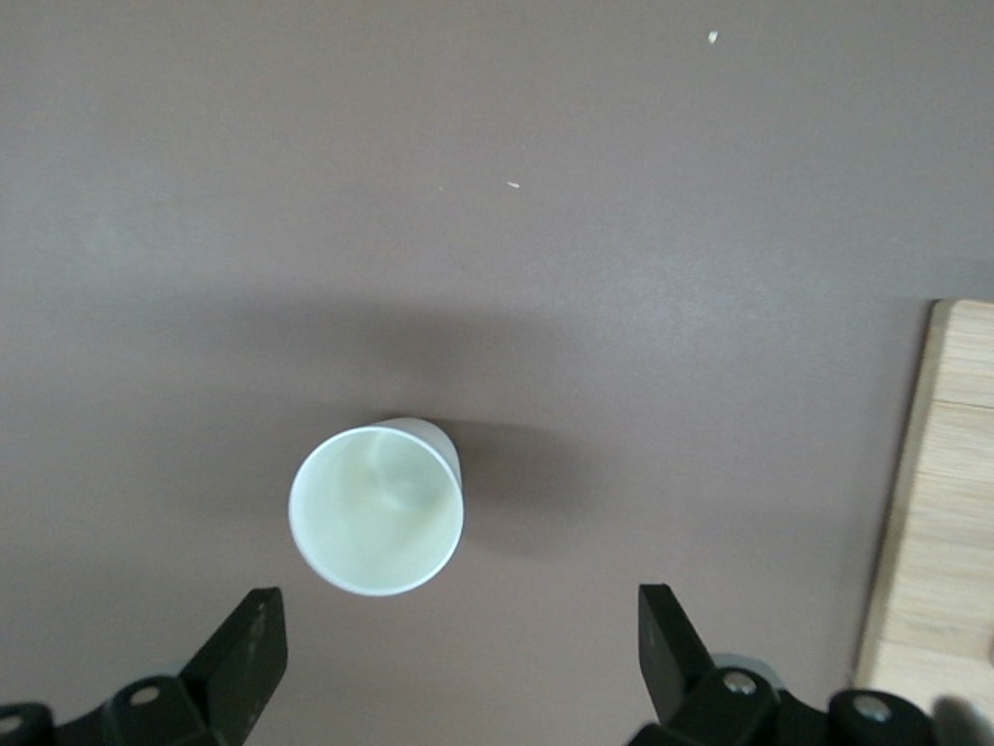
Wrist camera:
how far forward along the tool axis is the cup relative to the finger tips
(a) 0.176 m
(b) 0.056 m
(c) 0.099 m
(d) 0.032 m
(a)
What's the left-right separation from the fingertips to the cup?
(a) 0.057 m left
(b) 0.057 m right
(a)
